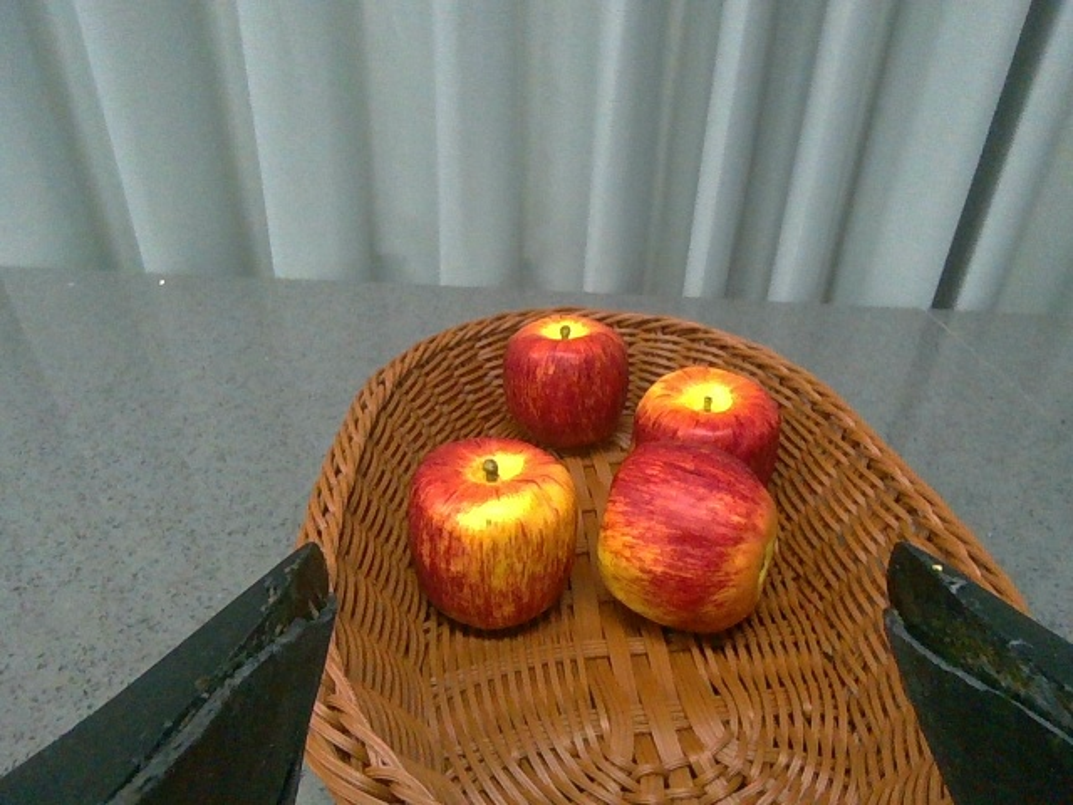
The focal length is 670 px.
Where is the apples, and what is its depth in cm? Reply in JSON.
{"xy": [490, 529], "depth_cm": 23.5}
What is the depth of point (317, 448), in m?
0.397
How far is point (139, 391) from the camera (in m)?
0.454
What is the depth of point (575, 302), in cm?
63.8
